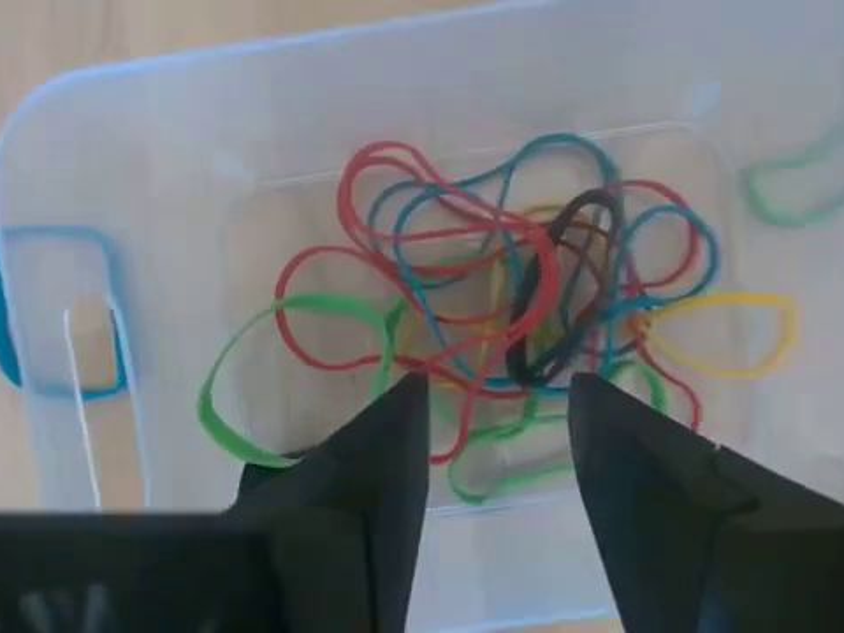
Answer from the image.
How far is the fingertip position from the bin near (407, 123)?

11.6 centimetres

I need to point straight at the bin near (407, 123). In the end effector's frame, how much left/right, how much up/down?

2.1 centimetres left / 4.9 centimetres up

